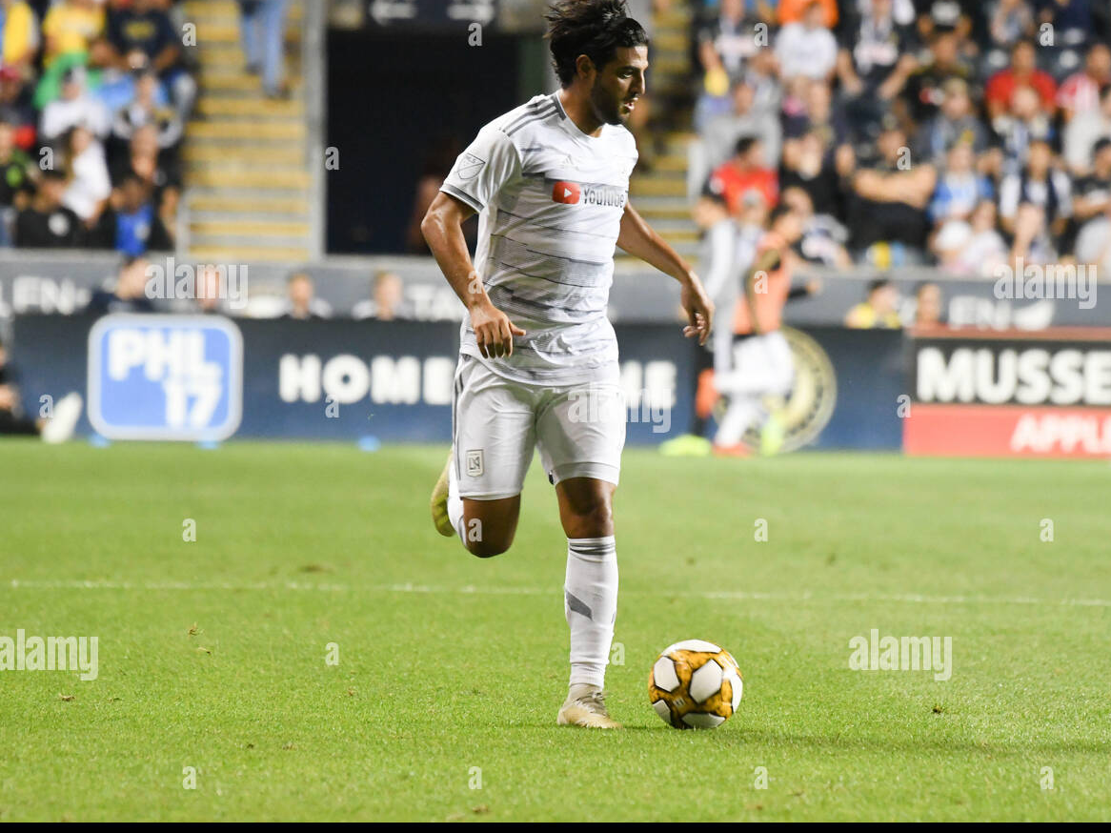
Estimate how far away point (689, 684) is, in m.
5.69
